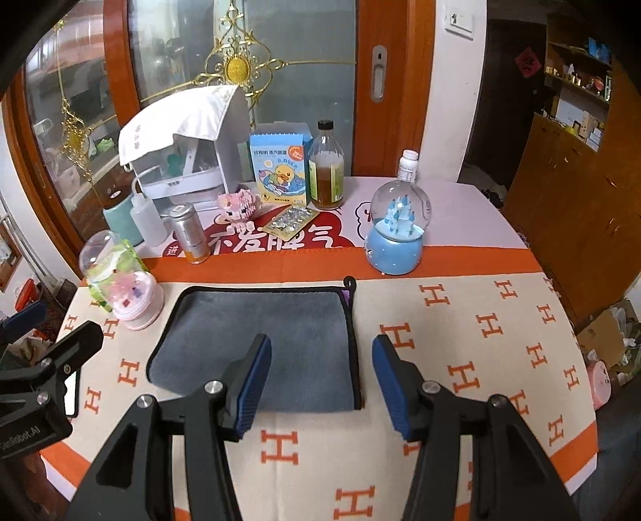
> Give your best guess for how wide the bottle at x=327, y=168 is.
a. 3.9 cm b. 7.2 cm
b
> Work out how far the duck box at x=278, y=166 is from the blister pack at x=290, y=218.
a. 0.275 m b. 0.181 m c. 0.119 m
c
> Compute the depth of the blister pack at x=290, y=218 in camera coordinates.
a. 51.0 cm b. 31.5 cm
a
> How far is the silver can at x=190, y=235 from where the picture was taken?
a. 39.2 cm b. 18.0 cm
a
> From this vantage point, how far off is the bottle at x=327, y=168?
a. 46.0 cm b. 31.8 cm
a
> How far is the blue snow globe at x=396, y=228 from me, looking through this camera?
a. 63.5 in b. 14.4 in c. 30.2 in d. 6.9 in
b
